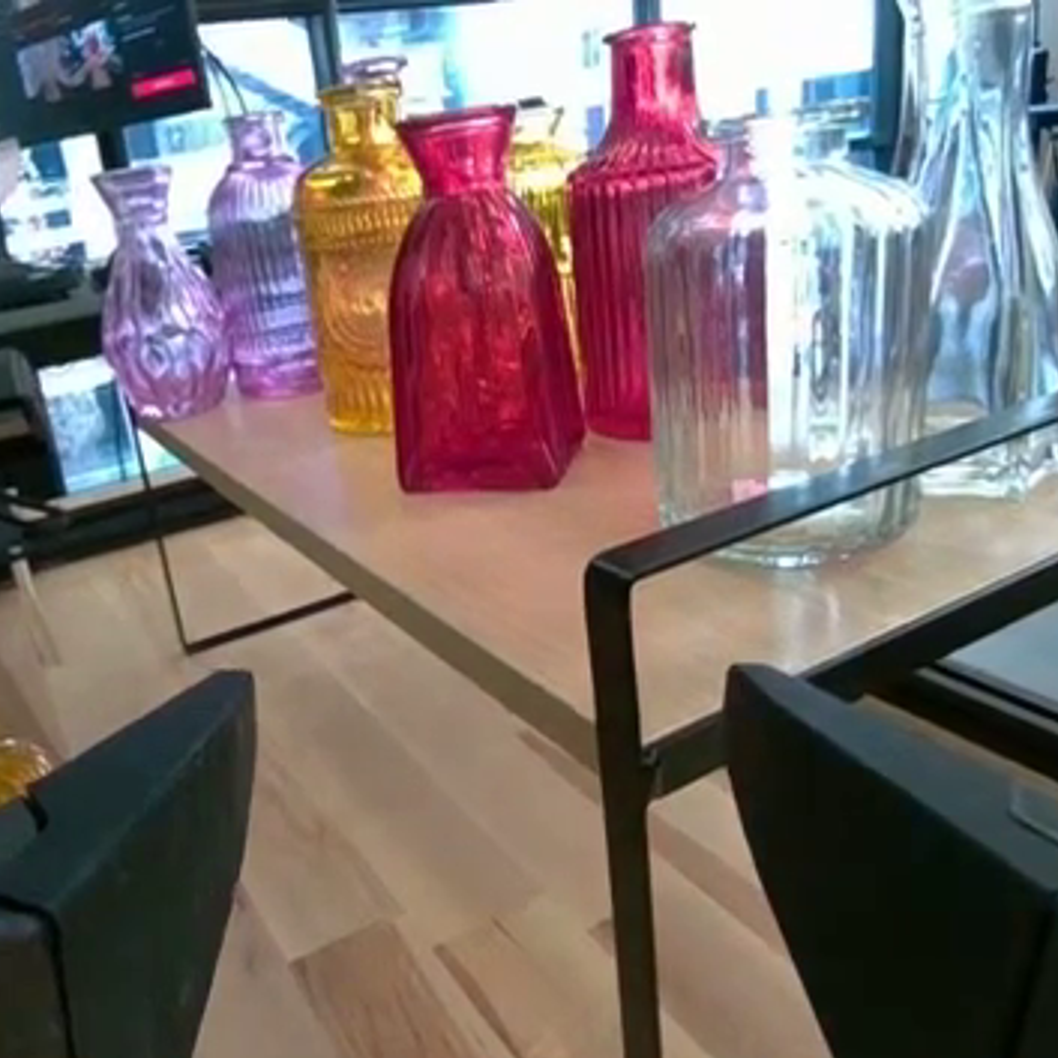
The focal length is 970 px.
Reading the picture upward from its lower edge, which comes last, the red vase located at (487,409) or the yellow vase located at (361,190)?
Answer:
the yellow vase
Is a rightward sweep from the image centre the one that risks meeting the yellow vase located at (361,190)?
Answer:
no
